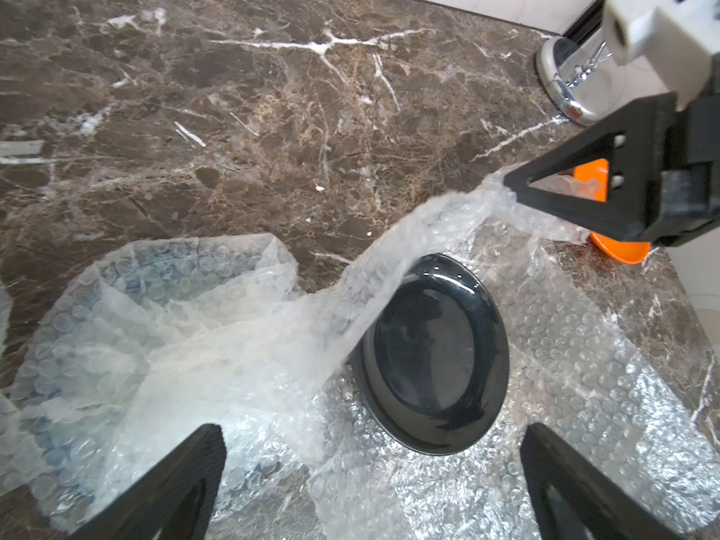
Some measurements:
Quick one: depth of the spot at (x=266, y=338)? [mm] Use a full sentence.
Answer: Looking through the camera, the spot at (x=266, y=338) is about 185 millimetres away.
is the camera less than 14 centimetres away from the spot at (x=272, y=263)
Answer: No.
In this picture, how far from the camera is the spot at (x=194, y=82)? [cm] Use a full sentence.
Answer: Looking through the camera, the spot at (x=194, y=82) is about 25.0 centimetres away.
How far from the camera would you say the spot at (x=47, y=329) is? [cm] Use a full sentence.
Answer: The spot at (x=47, y=329) sits 16.0 centimetres from the camera.
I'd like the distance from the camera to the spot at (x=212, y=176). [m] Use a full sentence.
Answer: The estimated depth of the spot at (x=212, y=176) from the camera is 0.234 metres.
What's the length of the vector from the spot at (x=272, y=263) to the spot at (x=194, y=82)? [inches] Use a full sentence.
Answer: A straight line from the spot at (x=272, y=263) to the spot at (x=194, y=82) would be 6.6 inches long.
